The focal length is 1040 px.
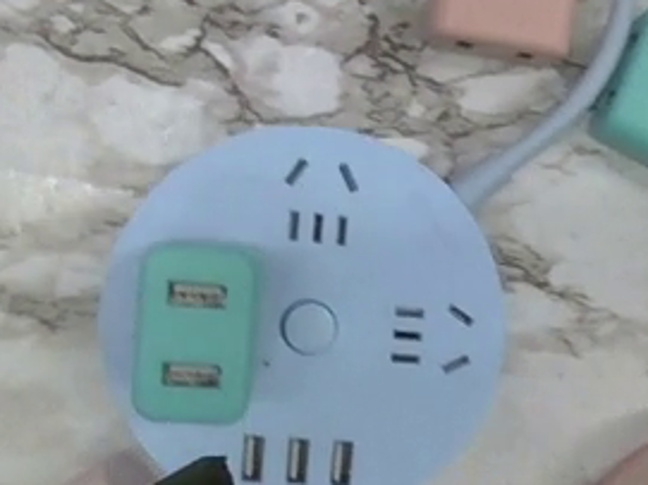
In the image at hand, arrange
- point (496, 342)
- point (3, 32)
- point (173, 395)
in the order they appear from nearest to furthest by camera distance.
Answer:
point (173, 395)
point (496, 342)
point (3, 32)

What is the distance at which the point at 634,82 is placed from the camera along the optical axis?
292 millimetres

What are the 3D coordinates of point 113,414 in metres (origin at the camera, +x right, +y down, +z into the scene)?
(-0.059, 0.050, 0.312)

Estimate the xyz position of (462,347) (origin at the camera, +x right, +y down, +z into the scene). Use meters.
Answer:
(0.039, 0.029, 0.286)

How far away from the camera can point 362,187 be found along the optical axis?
0.937 feet

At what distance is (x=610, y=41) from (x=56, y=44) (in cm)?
15.5

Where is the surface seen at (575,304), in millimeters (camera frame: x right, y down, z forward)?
(79, 19, 317)

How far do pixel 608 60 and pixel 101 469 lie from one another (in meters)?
0.181

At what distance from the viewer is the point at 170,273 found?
0.238m

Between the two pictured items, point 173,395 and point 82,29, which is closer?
point 173,395

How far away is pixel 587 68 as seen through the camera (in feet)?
1.039

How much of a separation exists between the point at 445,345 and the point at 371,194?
0.046 meters

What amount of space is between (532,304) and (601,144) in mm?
54

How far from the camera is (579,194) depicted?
1.039 feet

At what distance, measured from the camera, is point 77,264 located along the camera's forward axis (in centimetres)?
31.2

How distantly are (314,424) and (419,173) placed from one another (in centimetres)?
7.4

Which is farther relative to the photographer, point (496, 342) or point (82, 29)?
point (82, 29)

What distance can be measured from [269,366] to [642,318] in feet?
0.393

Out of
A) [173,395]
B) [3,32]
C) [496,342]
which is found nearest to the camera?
[173,395]

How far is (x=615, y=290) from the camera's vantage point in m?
0.317

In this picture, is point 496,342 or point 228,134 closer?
point 496,342

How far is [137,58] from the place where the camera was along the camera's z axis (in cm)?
31.2

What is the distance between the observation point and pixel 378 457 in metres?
0.285
